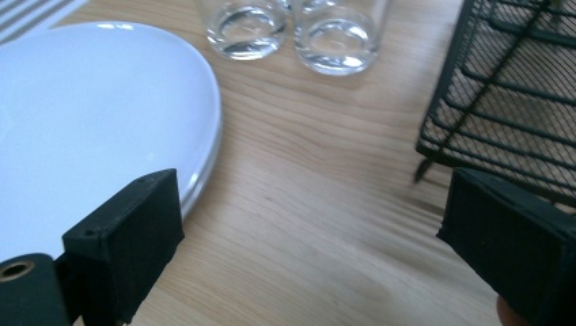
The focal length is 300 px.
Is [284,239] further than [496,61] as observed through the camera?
No

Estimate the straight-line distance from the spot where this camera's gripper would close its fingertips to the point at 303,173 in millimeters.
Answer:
60

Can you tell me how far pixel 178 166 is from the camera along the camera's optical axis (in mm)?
163

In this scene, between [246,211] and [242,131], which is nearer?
[246,211]

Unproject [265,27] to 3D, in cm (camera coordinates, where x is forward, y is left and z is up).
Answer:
(22.7, 1.6, 10.4)

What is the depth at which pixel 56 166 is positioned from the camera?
0.179m

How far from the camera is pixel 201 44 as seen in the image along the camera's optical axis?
0.242m

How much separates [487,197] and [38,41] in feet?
0.940

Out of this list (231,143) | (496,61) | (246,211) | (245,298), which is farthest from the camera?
(496,61)

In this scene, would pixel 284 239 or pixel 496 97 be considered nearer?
pixel 284 239

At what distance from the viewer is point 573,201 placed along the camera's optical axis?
4.85 inches

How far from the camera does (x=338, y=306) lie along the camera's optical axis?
0.135 metres

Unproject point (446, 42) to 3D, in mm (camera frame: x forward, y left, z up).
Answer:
(228, -124, 93)

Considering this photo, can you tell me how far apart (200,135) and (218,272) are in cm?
7.3

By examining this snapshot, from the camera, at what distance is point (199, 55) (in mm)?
196

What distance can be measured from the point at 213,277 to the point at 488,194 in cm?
12.2

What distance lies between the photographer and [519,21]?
23.4 cm

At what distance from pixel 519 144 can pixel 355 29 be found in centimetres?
12.4

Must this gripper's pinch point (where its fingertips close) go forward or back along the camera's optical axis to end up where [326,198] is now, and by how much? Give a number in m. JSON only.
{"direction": "forward", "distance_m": 0.051}

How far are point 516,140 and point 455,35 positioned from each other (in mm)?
73

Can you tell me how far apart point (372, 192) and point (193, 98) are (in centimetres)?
12.3

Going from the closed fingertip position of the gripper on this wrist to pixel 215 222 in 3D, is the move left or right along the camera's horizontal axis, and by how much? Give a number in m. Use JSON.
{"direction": "left", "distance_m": 0.048}

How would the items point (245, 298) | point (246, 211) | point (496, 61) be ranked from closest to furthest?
point (245, 298) → point (246, 211) → point (496, 61)

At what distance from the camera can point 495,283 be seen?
0.239 feet

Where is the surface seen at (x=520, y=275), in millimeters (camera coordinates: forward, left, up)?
(66, -53, -25)

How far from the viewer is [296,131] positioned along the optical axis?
189mm

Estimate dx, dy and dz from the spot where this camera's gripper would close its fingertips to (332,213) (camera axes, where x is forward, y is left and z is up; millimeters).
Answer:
(46, -15, -21)
